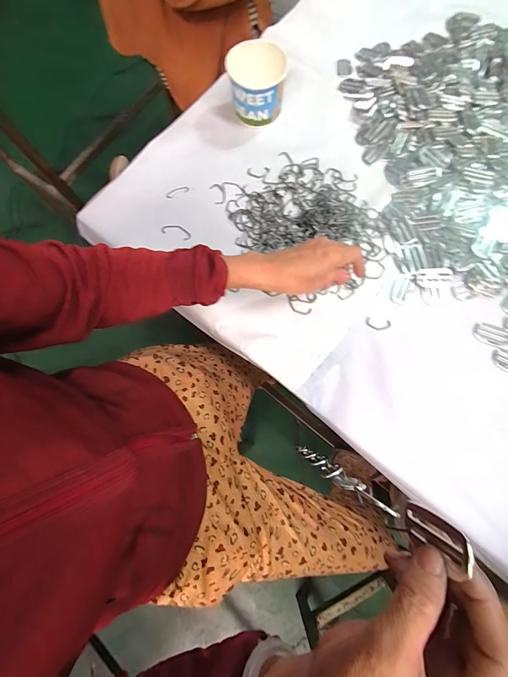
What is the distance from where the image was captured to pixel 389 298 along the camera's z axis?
17.14 inches

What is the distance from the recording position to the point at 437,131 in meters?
0.48

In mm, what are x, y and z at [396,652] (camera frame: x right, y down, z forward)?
(66, 146, 140)

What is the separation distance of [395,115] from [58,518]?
2.221 feet

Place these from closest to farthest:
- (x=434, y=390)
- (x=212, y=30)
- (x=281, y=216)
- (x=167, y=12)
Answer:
(x=434, y=390)
(x=281, y=216)
(x=167, y=12)
(x=212, y=30)

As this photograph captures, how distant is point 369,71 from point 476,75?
179 millimetres

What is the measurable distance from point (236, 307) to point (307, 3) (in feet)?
2.10

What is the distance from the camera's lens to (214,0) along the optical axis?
505 mm

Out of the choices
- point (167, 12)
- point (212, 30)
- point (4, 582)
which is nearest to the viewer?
point (4, 582)

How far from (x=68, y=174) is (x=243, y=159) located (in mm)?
865

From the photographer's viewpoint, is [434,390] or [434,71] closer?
[434,390]

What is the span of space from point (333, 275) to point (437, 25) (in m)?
0.59

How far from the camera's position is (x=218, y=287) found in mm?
337

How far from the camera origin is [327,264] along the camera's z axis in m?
0.34

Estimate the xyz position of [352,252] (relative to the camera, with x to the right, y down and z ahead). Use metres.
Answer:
(0.116, -0.102, 0.357)

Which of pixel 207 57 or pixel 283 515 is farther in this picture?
pixel 207 57

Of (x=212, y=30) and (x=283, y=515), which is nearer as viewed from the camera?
(x=283, y=515)

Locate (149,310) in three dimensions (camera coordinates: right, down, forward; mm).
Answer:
(-121, -32, 349)

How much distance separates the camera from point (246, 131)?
511 mm

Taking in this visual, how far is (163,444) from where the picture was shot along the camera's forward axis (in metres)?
0.36

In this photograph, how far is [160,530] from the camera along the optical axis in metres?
0.33

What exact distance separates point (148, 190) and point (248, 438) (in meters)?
0.89

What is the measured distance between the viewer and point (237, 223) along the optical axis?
0.47 m
